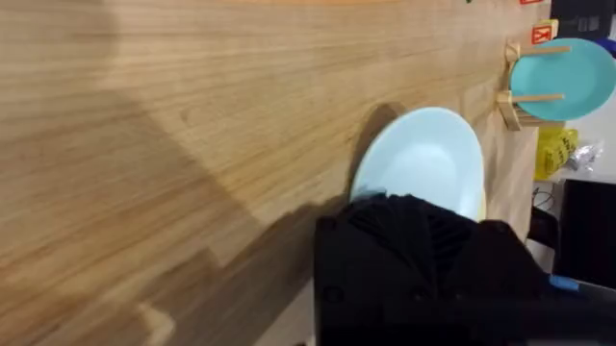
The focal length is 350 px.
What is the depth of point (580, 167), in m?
2.121
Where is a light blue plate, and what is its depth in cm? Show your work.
Location: (574, 73)
Edges: (563, 38), (563, 120)
Span in pixels = 120 − 38 = 82 px
True span ≈ 11.2 cm
Distance = focal length × true span / span in pixels = 350 × 11.2 / 82 = 47.8 cm
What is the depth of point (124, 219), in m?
0.101
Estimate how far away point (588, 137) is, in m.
2.153
